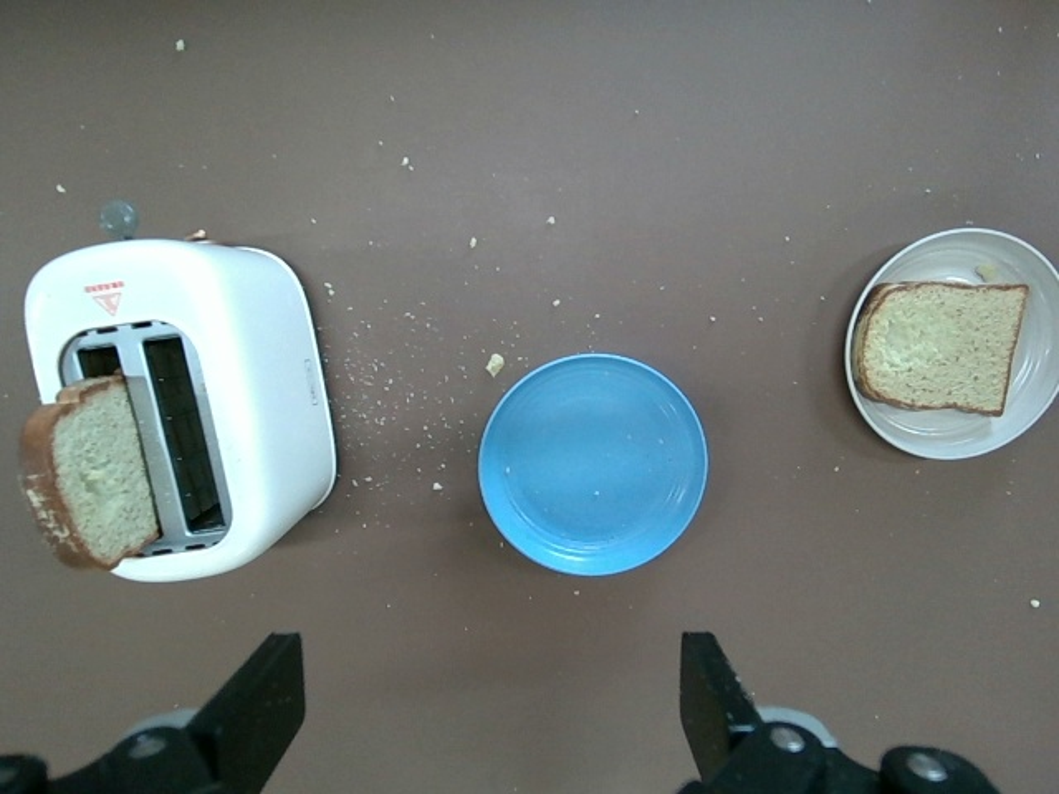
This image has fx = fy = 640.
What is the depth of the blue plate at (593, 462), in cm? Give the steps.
Actual size ≈ 19.7 cm
Edge pixels: (513, 544), (672, 385)
Size in the image = √((672 − 513)² + (544 − 385)²) = 225 px
Distance from the camera = focal length × actual size / size in the image = 640 × 19.7 / 225 = 56.0 cm
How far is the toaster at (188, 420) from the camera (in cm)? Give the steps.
Actual size ≈ 21.4 cm
Edge pixels: (150, 240), (220, 572)
Size in the image = √((220 − 150)² + (572 − 240)²) = 339 px
Distance from the camera = focal length × actual size / size in the image = 640 × 21.4 / 339 = 40.4 cm
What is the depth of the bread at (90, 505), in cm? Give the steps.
Actual size ≈ 10.5 cm
Edge pixels: (65, 389), (104, 568)
Size in the image = √((104 − 65)² + (568 − 389)²) = 183 px
Distance from the camera = focal length × actual size / size in the image = 640 × 10.5 / 183 = 36.7 cm
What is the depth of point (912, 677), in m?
0.619
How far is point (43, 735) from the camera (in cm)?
61.1
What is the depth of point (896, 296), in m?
0.533
